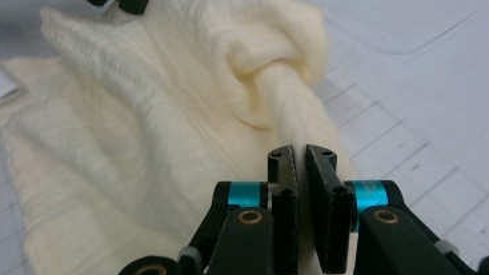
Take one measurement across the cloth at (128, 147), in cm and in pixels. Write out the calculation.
Physical size ~ 19.5 cm
Opposite edges: (12, 178), (317, 98)
Size in the image = sqrt((317 - 12)**2 + (178 - 98)**2) = 315 px
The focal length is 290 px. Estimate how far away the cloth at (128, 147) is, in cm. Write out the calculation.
Depth = focal length * physical size / size in the image = 290 * 19.5 / 315 = 18.0 cm
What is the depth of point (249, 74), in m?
0.173
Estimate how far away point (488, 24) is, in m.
0.207
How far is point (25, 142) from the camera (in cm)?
19.5
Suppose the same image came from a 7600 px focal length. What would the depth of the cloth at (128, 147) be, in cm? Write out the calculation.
Depth = focal length * physical size / size in the image = 7600 * 19.5 / 315 = 470.5 cm
